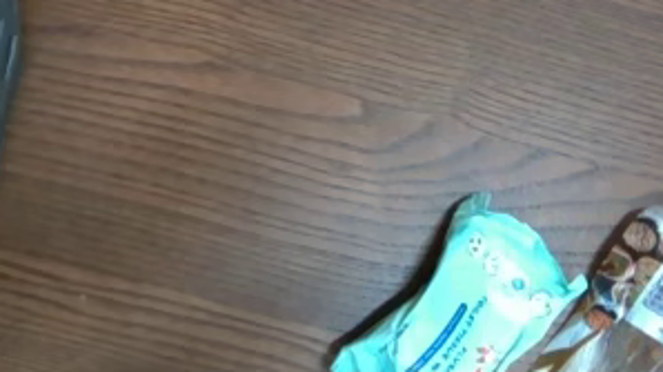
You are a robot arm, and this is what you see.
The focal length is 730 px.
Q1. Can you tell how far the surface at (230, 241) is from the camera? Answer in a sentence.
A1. The camera is separated from the surface at (230, 241) by 0.379 m.

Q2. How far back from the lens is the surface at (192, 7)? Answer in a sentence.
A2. The depth of the surface at (192, 7) is 0.394 m.

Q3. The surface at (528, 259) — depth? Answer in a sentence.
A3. The surface at (528, 259) sits 0.361 m from the camera.

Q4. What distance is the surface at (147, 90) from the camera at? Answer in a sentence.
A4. The distance from the camera to the surface at (147, 90) comes out to 0.387 m.

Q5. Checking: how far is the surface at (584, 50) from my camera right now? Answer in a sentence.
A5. The picture puts the surface at (584, 50) at a depth of 0.406 m.

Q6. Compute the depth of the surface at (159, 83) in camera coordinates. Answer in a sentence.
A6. The camera is separated from the surface at (159, 83) by 0.387 m.

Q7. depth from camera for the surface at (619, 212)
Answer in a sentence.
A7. Measured from the camera, the surface at (619, 212) is 0.395 m away.

